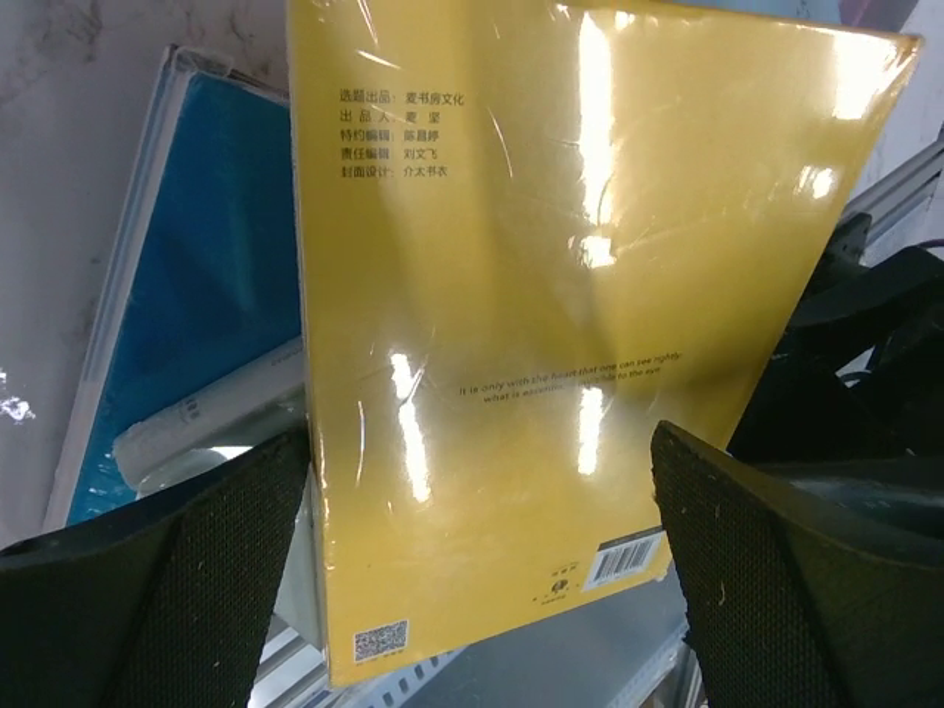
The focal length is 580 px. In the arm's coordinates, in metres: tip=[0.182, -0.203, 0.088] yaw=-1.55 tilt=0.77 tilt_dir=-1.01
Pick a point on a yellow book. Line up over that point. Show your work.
Yellow book: pixel (568, 207)
Going straight down, the gripper lands at: (465, 422)
Offset right in the image ≈ 0.019 m
Offset up in the image ≈ 0.057 m
Image right, in the arm's axes = (cos(yaw), sin(yaw)) = (cos(-1.55), sin(-1.55)) = (0.021, -1.000)
Image up, in the arm's axes = (-sin(yaw), cos(yaw)) = (1.000, 0.021)
Move = offset right × image right + offset up × image up = 0.019 × (0.021, -1.000) + 0.057 × (1.000, 0.021) = (0.057, -0.018) m
Goal = tip + move = (0.182, -0.203) + (0.057, -0.018) = (0.239, -0.221) m
Length of the move = √(0.057² + (-0.018)²) = 0.060 m
Already lined up (within 0.02 m)? 0.060 ≥ 0.02, so no
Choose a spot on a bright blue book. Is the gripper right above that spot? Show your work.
Bright blue book: pixel (201, 283)
Going straight down, the gripper lands at: (465, 422)
Offset right in the image ≈ -0.046 m
Offset up in the image ≈ 0.040 m
Image right, in the arm's axes = (cos(yaw), sin(yaw)) = (cos(-1.55), sin(-1.55)) = (0.021, -1.000)
Image up, in the arm's axes = (-sin(yaw), cos(yaw)) = (1.000, 0.021)
Move = offset right × image right + offset up × image up = -0.046 × (0.021, -1.000) + 0.040 × (1.000, 0.021) = (0.039, 0.047) m
Goal = tip + move = (0.182, -0.203) + (0.039, 0.047) = (0.221, -0.156) m
Length of the move = √(0.039² + 0.047²) = 0.061 m
Lined up (within 0.02 m)? 0.061 ≥ 0.02, so no
